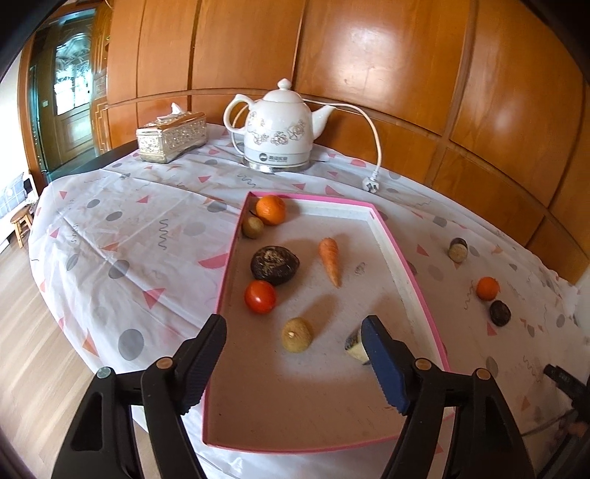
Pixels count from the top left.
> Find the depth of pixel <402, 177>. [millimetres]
459
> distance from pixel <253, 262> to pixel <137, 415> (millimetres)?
184
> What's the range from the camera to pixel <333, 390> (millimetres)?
152
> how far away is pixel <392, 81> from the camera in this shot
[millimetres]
350
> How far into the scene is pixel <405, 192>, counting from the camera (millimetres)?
451
